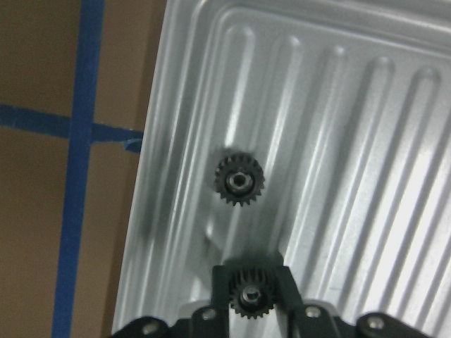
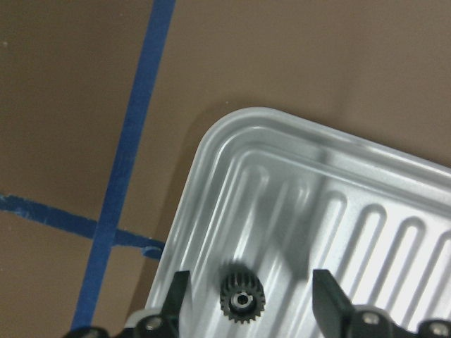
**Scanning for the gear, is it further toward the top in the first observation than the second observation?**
yes

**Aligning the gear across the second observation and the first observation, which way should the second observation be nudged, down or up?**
up

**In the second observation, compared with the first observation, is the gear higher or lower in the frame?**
lower

